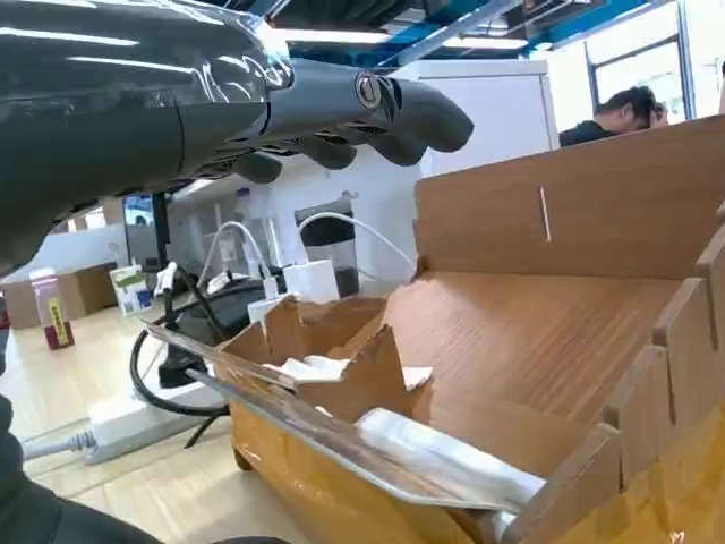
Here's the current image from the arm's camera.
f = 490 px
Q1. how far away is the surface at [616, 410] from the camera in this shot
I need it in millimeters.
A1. roughly 105mm

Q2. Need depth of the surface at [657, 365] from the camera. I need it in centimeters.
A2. roughly 11.4cm

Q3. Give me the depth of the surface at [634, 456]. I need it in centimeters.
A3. roughly 11.0cm

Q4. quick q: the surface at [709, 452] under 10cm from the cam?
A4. no

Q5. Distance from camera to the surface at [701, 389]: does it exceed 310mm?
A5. no

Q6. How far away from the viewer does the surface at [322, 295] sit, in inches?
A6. roughly 16.7in

